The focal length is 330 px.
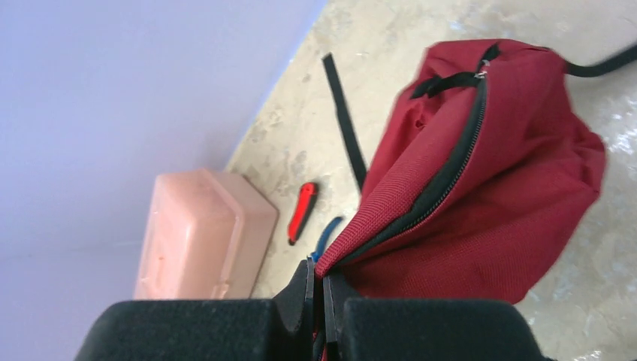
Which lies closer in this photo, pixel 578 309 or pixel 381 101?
pixel 578 309

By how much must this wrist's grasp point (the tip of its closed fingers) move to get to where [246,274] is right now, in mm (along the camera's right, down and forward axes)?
(-180, 173, 615)

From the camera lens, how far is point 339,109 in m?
0.622

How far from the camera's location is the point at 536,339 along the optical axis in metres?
0.031

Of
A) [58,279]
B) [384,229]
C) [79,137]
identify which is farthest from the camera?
[58,279]

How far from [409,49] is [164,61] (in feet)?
1.445

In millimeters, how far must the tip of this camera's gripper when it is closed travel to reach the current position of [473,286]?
75

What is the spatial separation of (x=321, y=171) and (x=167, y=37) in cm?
36.8

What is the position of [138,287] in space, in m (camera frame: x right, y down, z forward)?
(-0.454, 0.251, 0.790)

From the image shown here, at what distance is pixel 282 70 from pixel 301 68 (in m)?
0.064

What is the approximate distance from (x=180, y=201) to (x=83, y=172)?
0.875 feet

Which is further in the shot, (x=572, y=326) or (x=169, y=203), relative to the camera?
(x=169, y=203)

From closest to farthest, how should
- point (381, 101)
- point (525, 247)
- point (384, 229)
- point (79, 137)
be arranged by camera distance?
1. point (384, 229)
2. point (525, 247)
3. point (381, 101)
4. point (79, 137)

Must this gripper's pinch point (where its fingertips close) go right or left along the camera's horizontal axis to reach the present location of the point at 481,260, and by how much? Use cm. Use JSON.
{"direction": "right", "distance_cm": 7.9}

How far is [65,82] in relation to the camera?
0.549m

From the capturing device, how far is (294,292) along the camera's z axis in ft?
0.314

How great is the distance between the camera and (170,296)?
0.664 meters

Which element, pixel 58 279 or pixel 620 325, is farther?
pixel 58 279

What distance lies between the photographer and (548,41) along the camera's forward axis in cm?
39.4

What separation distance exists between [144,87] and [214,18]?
0.628 feet

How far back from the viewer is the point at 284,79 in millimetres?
731

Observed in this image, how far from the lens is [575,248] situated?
0.382 meters

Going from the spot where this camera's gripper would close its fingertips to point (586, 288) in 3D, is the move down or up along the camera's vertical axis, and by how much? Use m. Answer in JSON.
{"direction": "down", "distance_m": 0.085}

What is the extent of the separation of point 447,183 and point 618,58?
0.373 m

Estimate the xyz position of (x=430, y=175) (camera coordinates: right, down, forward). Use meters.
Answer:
(0.044, -0.004, 0.135)

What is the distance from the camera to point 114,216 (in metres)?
0.869

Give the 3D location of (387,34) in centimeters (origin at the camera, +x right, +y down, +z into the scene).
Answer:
(10.7, -25.4, 54.8)
